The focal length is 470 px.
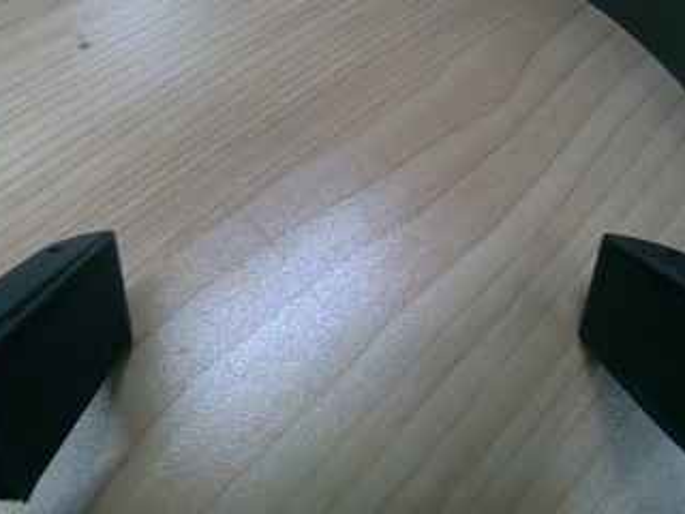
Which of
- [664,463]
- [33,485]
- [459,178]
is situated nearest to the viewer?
[33,485]

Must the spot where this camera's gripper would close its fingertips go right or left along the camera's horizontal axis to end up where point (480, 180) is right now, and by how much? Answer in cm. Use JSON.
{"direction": "right", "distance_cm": 2.7}

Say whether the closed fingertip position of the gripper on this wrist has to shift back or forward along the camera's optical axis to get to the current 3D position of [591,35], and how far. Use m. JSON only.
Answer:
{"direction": "forward", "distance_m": 0.022}

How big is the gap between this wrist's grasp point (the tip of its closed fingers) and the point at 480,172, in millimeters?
36

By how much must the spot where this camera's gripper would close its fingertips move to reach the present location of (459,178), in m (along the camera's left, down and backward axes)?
(-0.022, -0.021, -0.001)

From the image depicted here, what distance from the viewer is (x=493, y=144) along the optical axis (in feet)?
0.384

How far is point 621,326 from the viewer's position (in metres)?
0.080

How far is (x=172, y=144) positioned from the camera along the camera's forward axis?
11.2cm

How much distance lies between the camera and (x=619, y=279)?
8.0cm

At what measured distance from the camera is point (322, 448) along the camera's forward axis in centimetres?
8.8

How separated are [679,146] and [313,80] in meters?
0.095

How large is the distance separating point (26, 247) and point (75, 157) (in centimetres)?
2.5

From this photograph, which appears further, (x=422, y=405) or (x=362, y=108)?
(x=362, y=108)

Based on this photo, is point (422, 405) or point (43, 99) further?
point (43, 99)

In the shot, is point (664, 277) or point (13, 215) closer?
point (664, 277)

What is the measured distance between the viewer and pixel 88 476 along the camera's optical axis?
0.083 m

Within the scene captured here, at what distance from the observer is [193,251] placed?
4.00 inches

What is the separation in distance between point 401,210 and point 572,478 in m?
0.063

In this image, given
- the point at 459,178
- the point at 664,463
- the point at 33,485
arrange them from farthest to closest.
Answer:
1. the point at 459,178
2. the point at 664,463
3. the point at 33,485

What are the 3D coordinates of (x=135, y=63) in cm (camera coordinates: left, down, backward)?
(5.5, -5.2, -12.1)

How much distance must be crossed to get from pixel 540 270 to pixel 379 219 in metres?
0.037

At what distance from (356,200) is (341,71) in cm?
3.9

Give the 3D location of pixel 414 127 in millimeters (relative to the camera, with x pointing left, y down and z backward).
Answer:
(-18, -33, -118)

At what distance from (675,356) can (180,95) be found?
0.117 m

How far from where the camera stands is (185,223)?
0.341ft

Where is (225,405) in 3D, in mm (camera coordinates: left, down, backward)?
(23, 29, -90)

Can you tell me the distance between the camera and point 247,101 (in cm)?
11.8
